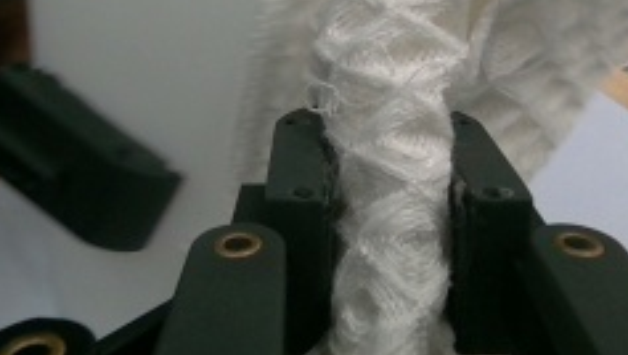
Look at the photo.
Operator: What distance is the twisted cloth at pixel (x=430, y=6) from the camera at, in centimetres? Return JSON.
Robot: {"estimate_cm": 9.2}
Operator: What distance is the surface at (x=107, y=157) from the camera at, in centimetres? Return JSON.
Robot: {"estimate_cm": 10.3}
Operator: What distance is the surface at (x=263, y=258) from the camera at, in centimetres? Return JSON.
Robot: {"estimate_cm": 7.0}
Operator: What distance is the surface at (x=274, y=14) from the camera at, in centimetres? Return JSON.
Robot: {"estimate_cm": 10.6}
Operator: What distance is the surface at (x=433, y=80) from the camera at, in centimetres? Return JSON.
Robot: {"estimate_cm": 8.9}
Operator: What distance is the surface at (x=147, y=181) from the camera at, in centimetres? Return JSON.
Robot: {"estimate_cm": 10.7}
